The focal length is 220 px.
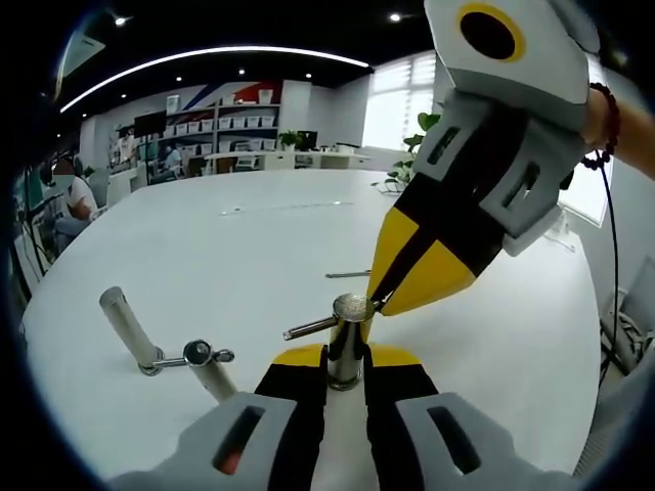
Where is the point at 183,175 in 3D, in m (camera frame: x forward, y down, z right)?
(3.328, -1.487, -3.177)

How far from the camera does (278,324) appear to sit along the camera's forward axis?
0.531ft

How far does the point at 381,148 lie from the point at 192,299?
12.985 ft

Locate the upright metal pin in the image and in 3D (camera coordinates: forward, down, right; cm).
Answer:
(349,325), at (9.4, 3.5, 0.4)

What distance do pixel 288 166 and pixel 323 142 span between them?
2.891m

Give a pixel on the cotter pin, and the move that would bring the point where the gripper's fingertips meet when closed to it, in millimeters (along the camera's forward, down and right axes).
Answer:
(307, 329), offset (-24, -22, -19)

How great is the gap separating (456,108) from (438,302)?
18.1 centimetres

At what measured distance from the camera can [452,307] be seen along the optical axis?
0.198 m

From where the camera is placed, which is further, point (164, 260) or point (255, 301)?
point (164, 260)

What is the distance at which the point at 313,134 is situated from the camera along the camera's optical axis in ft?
11.289

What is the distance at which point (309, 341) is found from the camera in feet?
0.496

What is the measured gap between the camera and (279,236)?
30.5 cm

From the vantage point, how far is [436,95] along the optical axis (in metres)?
2.226

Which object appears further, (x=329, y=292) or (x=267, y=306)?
(x=329, y=292)

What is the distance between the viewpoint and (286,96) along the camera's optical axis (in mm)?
4231

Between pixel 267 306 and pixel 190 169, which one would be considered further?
pixel 190 169

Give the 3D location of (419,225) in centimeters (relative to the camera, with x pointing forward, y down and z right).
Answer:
(9.4, -1.1, 3.5)

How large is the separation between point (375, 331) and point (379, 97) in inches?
176.43

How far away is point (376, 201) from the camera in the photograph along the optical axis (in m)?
0.549
